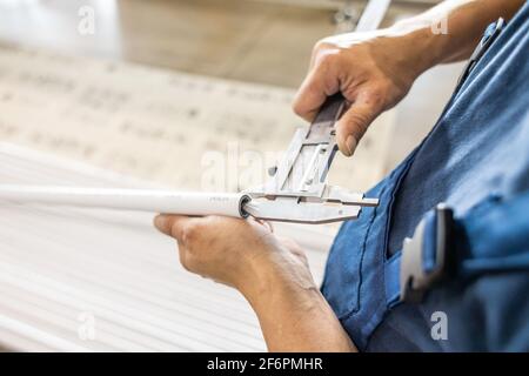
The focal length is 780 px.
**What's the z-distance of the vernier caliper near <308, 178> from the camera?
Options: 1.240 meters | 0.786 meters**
0.786 meters

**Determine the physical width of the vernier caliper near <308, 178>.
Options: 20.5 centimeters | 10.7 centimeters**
10.7 centimeters

